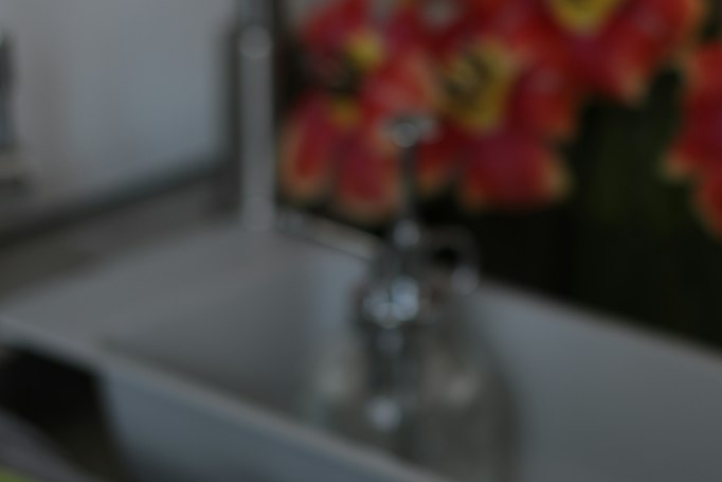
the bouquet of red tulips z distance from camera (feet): 4.1
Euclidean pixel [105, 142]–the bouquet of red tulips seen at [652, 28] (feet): 0.9
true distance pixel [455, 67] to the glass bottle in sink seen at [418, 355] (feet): 0.5
